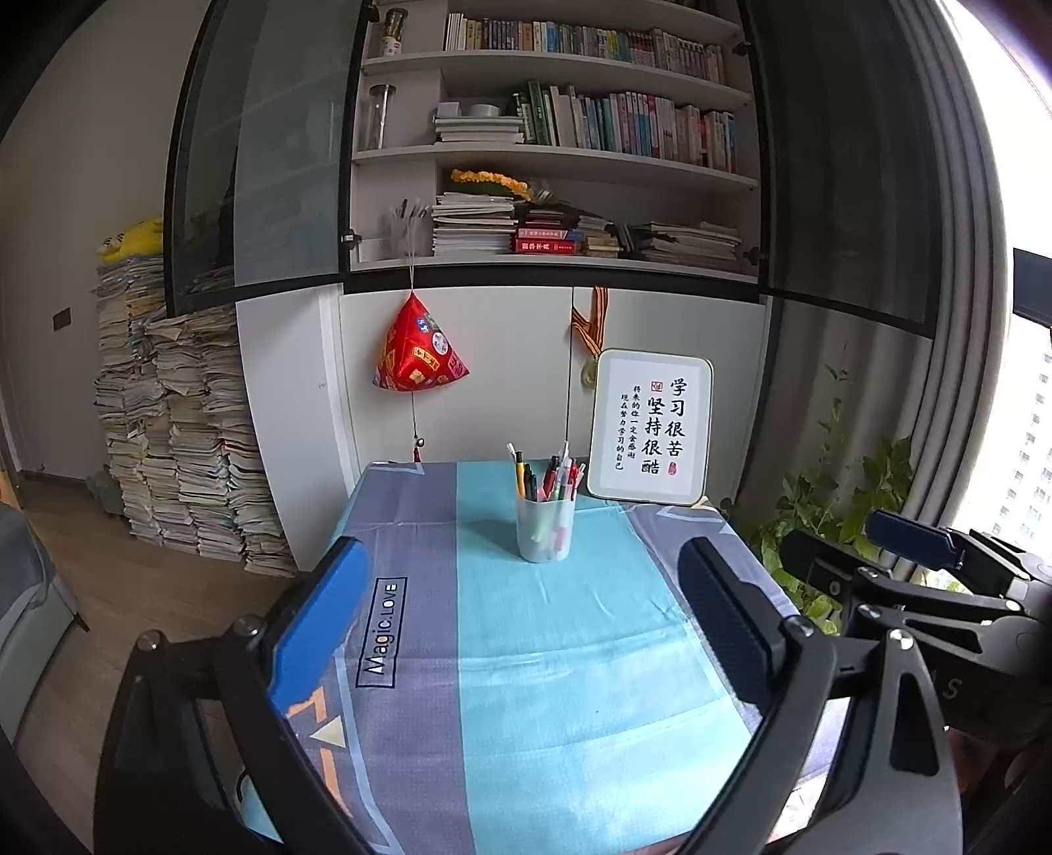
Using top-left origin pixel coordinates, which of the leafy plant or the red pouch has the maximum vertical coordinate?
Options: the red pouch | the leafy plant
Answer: the leafy plant
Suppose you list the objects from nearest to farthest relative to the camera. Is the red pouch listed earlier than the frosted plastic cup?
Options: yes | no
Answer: no
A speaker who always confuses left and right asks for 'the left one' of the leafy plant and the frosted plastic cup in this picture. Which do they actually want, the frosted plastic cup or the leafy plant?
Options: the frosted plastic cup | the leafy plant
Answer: the leafy plant
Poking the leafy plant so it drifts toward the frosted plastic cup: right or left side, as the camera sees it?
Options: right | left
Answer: right
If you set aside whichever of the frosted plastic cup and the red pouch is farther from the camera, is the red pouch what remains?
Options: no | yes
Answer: no
